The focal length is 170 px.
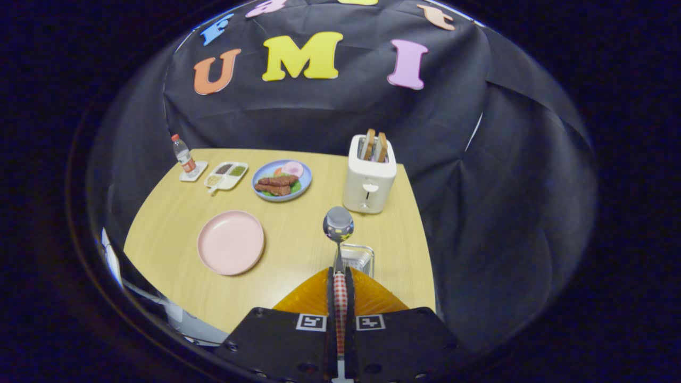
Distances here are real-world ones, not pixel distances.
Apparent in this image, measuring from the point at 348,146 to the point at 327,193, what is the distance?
382 millimetres

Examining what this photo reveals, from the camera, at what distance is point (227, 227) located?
398 mm

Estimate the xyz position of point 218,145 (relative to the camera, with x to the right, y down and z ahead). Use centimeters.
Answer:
(-74.6, -33.4, 76.3)

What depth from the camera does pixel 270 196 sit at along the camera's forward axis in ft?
1.643

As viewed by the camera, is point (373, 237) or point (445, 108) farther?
point (445, 108)

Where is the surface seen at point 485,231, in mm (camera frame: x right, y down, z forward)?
(672, 200, 595)

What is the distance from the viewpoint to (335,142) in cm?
80.4

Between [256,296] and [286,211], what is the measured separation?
0.962 ft

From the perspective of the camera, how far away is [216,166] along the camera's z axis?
0.596 meters

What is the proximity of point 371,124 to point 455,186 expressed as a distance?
0.596 meters

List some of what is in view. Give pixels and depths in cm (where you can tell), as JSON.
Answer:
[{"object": "wooden table", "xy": [298, 234], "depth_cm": 43.1}, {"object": "white toaster", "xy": [369, 178], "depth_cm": 40.4}, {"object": "wire cutlery holder", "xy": [358, 257]}, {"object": "water bottle", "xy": [183, 155]}, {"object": "metal spoon", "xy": [338, 226], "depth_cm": 18.5}, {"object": "pink plate", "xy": [230, 242], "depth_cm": 36.8}]

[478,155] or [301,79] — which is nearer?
[301,79]

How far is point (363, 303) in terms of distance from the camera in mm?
82

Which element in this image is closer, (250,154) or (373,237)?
(373,237)

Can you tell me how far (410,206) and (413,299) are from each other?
0.339 meters

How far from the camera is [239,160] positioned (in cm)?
64.3

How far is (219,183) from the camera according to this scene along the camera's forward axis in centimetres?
50.6

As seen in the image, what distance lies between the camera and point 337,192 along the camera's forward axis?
0.567 metres
